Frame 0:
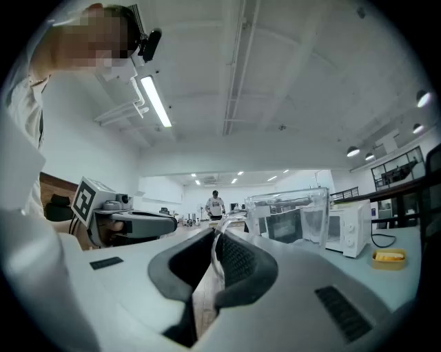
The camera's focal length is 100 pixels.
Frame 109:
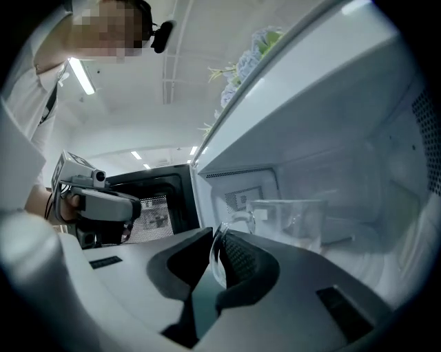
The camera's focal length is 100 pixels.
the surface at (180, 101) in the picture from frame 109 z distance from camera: 2.48m
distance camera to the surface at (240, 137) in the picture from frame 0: 3.33m
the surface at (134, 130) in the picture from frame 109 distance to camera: 2.00m
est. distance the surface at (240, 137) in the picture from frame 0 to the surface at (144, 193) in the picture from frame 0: 3.66m
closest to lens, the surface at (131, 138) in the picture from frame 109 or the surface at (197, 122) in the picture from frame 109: The surface at (131, 138) in the picture from frame 109
